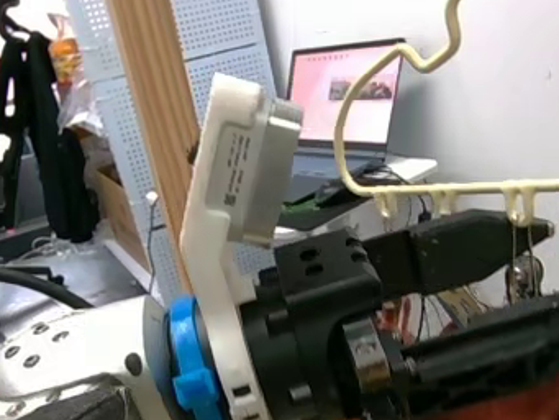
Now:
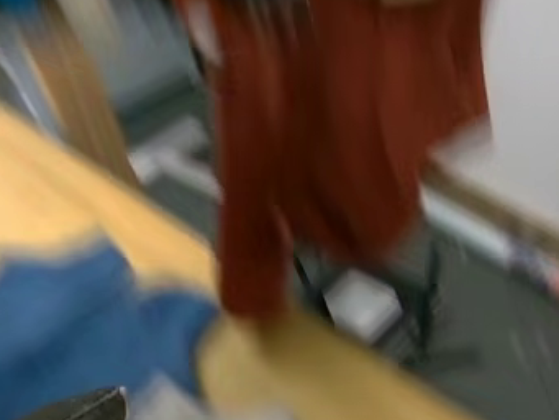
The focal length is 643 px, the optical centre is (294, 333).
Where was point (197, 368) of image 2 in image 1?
out of view
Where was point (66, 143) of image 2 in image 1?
hidden
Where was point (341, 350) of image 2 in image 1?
out of view
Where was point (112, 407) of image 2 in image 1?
on the gripper
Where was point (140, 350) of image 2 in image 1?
out of view
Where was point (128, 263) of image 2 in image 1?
out of view
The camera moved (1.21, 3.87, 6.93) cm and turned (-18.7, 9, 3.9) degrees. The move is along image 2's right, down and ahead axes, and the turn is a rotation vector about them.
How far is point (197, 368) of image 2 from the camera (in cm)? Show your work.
Same point in image 1: out of view, so can't triangulate
Depth by eye ≈ 34.9 cm
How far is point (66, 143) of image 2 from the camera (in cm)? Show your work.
Same point in image 1: hidden, so can't triangulate
Depth by eye ≈ 53.4 cm
